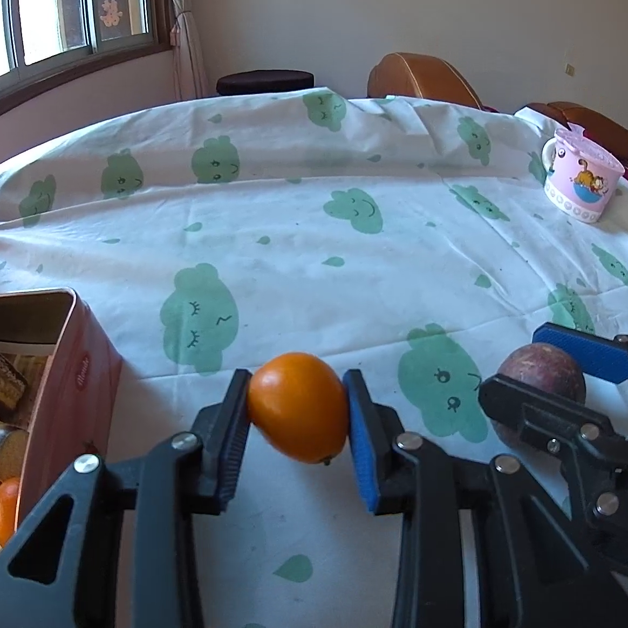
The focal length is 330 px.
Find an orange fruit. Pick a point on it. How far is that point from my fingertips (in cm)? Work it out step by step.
Where the fingertips would meet: at (296, 381), depth ≈ 13.1 cm
Orange fruit: at (295, 397), depth ≈ 9.7 cm
Forward = object depth - fingertip depth = 9.7 - 13.1 = -3.4 cm
Right of the fingertips ≈ 0.0 cm
Down from the fingertips ≈ -0.4 cm
Straight-line distance = sqrt(forward^2 + right^2 + down^2) = sqrt((-3.4)^2 + 0.0^2 + (-0.4)^2) = 3.4 cm
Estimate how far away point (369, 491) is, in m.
0.070
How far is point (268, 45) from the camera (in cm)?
179.6
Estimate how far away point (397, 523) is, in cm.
10.0
